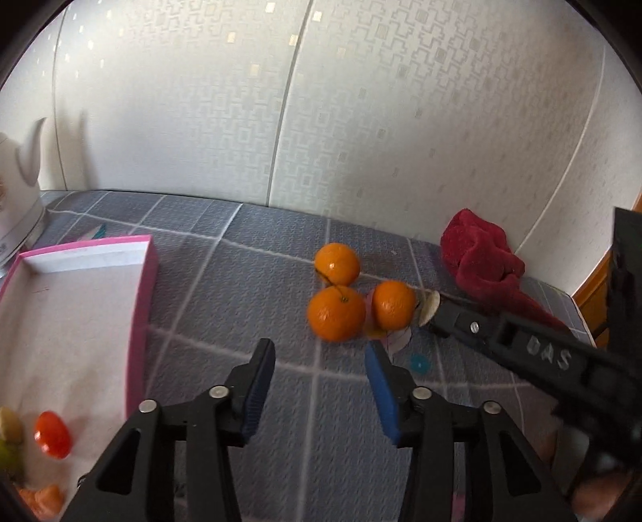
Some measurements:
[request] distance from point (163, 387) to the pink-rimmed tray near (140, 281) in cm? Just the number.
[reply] 7.2
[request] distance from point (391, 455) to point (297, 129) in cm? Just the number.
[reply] 29.5
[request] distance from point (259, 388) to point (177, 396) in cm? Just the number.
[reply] 8.3
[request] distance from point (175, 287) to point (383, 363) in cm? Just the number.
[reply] 16.6
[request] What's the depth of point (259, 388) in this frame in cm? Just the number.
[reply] 8.3
